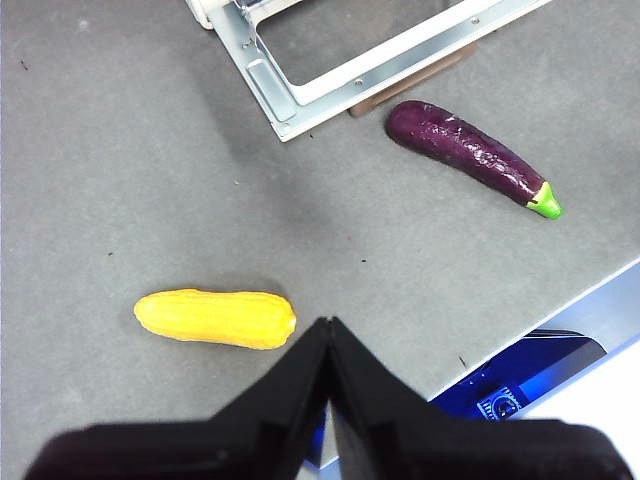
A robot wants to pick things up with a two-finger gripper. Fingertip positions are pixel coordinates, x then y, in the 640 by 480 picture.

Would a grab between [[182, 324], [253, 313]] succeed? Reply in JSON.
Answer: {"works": false, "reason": "too_narrow"}

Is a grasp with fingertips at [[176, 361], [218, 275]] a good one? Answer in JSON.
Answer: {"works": true}

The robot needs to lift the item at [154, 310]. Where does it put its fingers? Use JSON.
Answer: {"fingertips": [[212, 356], [223, 283]]}

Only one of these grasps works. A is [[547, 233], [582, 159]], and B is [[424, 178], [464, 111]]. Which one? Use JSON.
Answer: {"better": "B", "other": "off_balance"}

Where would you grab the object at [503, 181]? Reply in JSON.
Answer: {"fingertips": [[445, 188], [480, 118]]}

